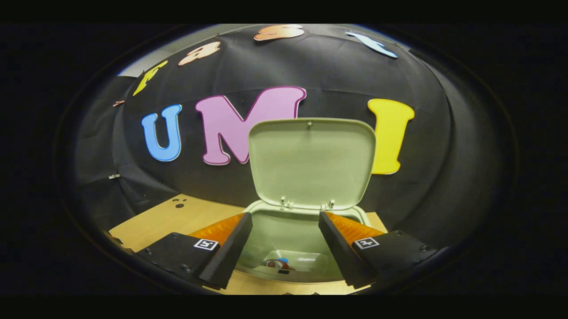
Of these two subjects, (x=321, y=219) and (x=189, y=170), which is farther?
(x=189, y=170)

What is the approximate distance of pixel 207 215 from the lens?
555 mm

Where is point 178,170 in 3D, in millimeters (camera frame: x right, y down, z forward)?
(-552, 3, 523)

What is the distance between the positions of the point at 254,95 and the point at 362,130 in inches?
11.94

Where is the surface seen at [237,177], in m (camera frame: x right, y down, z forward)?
(-0.172, 0.028, 0.471)

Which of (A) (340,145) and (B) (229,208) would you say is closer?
(A) (340,145)

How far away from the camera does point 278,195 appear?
9.42 inches

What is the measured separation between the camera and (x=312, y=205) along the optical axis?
232 millimetres

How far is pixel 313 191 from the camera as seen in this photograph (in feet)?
0.726

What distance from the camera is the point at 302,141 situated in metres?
0.191

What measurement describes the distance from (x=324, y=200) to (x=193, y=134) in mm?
508

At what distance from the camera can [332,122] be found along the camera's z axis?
168 millimetres

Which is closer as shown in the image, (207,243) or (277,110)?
(207,243)

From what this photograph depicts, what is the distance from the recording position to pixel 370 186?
39.1cm

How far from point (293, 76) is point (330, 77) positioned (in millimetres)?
103

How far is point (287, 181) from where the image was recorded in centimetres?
22.4

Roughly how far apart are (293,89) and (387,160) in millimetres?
377

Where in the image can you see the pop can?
[277, 264]
